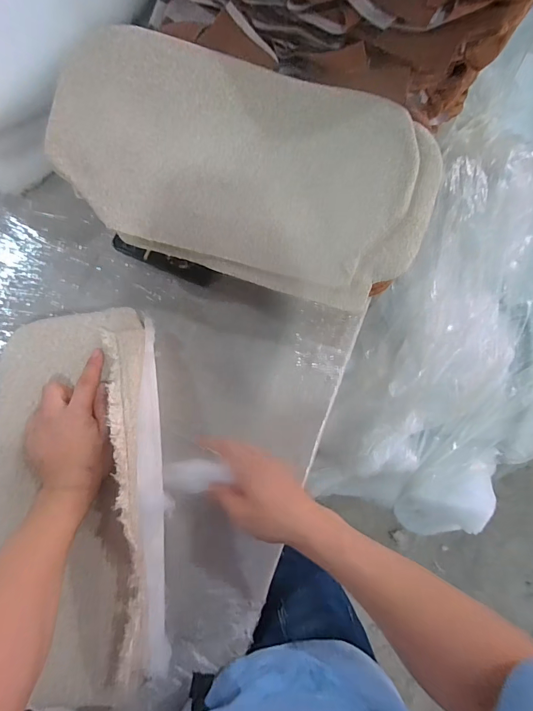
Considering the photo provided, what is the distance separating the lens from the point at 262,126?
1.676 feet

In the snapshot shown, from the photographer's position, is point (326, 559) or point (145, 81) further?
point (145, 81)

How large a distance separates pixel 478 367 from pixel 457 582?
0.76m

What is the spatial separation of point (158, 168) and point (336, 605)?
62.9 centimetres

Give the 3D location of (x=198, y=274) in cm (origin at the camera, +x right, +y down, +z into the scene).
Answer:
(-10.3, -12.2, 57.7)

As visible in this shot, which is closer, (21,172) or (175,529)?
(175,529)

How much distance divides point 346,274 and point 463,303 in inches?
10.72

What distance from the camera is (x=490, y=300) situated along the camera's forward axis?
651 mm

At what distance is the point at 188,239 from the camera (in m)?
0.49

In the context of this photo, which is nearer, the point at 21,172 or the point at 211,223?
the point at 211,223

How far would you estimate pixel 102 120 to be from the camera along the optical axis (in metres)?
0.49

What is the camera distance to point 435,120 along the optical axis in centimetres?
59.1

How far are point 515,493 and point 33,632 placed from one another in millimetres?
1331

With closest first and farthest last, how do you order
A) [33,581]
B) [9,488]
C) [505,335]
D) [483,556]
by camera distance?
[33,581] < [9,488] < [505,335] < [483,556]

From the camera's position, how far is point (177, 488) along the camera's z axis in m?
0.49

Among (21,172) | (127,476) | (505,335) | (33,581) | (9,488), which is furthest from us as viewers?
(505,335)

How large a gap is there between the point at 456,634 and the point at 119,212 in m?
0.57

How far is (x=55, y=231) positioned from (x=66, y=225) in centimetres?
1.8

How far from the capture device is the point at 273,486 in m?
0.43

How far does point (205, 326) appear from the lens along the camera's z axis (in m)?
0.56

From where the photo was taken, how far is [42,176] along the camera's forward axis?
23.49 inches

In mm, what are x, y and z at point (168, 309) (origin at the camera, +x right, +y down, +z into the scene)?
(-147, -68, 572)

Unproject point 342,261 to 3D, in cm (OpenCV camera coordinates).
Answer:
(9.5, -11.7, 47.5)
